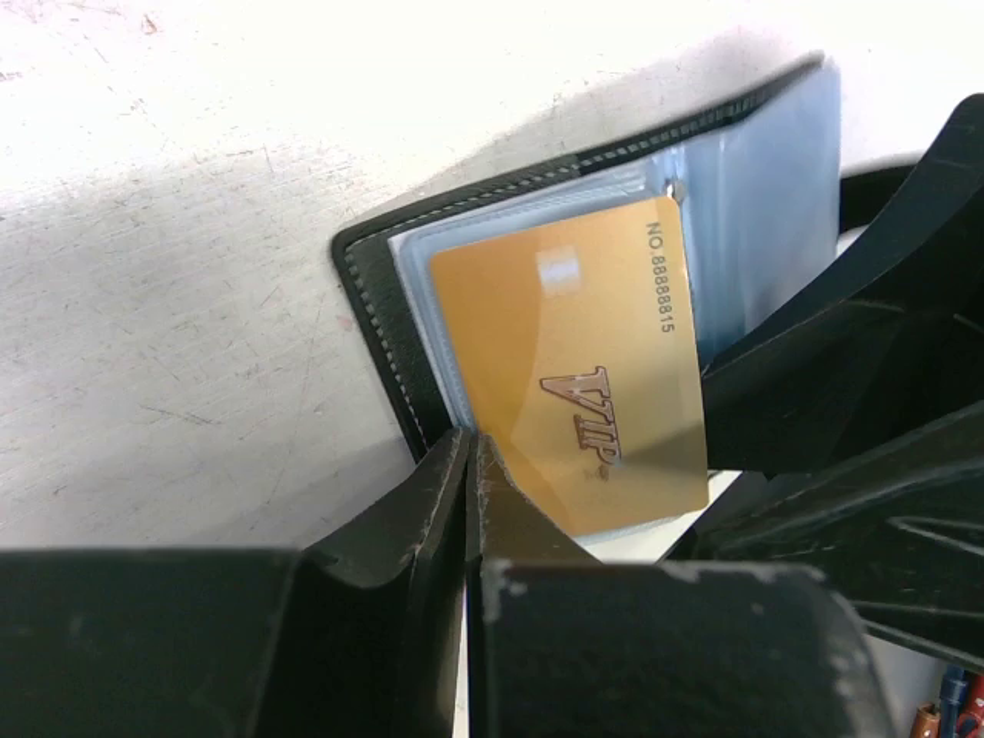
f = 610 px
What about the black card holder @ <374, 302>, within 0.08m of the jaw tips? Return a boolean. true
Could you estimate how far the gold credit card @ <569, 362> is from the fingertips of the gripper? Use meters. 0.032
